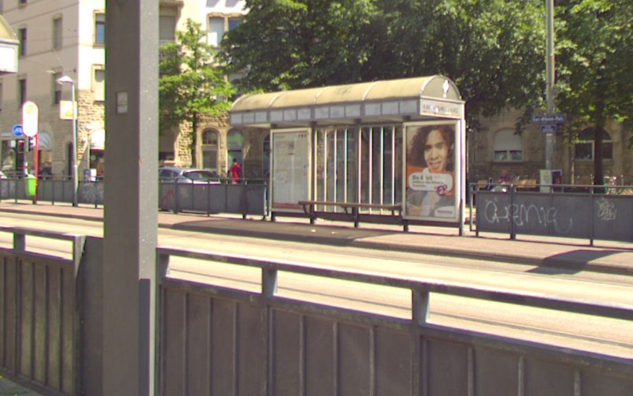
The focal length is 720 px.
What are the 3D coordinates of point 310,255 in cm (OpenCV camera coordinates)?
(-9, 92, 1211)

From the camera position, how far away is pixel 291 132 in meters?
16.3

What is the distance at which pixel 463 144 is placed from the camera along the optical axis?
13.3m

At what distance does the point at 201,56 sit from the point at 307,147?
26426mm

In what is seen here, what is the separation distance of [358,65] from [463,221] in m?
13.8

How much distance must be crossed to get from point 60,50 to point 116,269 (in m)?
38.5

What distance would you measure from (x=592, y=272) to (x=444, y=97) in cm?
435

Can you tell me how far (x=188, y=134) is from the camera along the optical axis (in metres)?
45.5

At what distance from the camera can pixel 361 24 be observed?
24.9 metres

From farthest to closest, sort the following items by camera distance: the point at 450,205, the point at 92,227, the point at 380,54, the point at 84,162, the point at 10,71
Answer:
the point at 84,162 > the point at 380,54 > the point at 92,227 > the point at 450,205 > the point at 10,71

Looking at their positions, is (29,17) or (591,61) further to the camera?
(29,17)

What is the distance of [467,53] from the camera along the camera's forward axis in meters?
22.8

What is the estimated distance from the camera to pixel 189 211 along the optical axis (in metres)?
19.2

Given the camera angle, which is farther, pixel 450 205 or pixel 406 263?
pixel 450 205

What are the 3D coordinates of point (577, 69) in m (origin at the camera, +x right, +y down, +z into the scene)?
(8.75, -4.19, 23.71)

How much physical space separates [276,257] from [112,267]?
264 cm

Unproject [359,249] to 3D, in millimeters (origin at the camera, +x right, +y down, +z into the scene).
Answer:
(763, 866, 12582)

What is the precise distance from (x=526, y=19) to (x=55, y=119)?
32911 mm

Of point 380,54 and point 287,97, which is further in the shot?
point 380,54

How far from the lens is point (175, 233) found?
52.7 feet

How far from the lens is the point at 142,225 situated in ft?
57.2

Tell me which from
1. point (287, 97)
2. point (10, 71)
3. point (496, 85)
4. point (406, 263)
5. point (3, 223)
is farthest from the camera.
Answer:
point (496, 85)

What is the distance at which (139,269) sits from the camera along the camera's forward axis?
1060 cm
